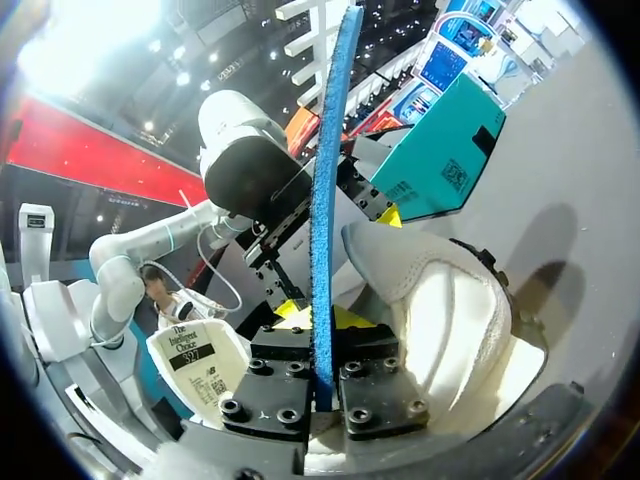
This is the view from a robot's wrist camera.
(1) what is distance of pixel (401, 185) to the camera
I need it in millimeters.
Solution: about 388 mm
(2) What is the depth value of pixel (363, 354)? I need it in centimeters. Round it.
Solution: about 7 cm
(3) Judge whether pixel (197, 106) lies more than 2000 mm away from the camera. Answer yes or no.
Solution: yes
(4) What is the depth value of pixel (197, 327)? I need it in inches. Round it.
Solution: about 5 in
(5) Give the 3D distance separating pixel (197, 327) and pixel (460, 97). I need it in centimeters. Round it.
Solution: about 50 cm
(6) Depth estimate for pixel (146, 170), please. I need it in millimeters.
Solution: about 3691 mm
